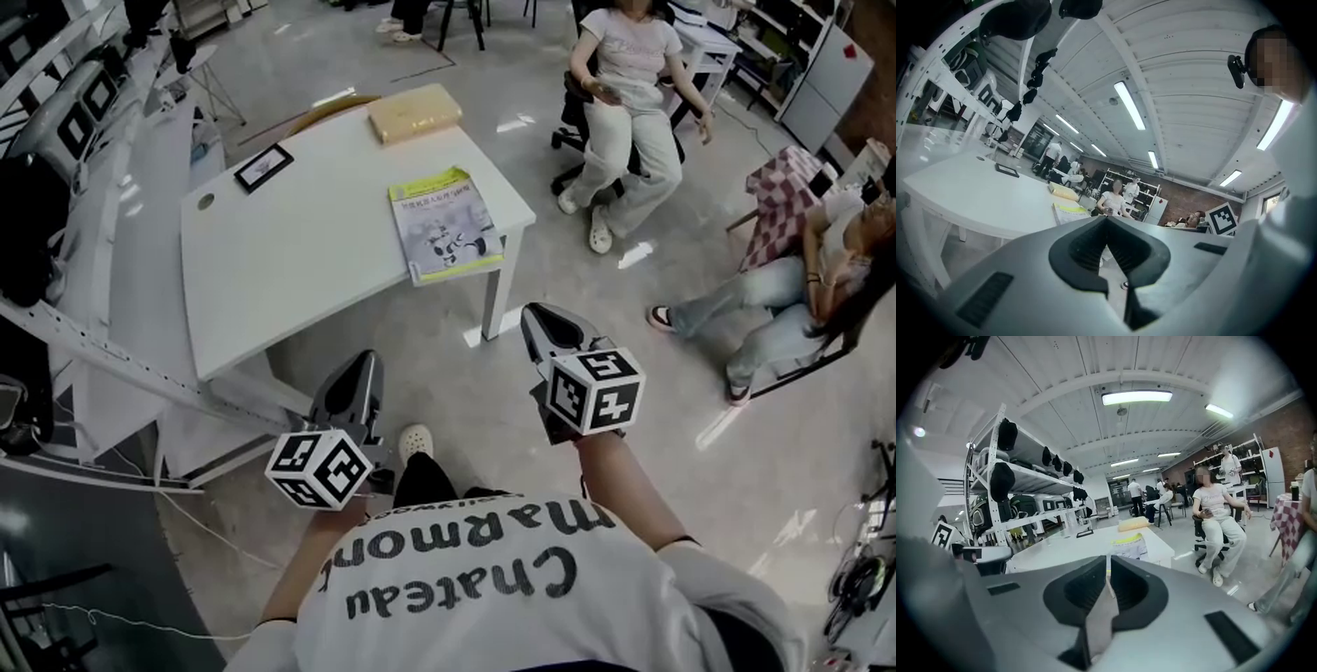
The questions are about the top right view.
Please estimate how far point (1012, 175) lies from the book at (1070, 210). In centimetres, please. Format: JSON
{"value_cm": 41.8}

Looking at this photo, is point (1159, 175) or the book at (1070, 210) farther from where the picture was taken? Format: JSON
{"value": "point (1159, 175)"}

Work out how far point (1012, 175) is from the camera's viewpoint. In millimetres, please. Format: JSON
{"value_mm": 475}

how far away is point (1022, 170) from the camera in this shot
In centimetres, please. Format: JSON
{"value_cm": 295.2}

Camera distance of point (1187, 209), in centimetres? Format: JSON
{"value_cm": 322.1}

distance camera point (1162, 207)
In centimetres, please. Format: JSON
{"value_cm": 345.7}

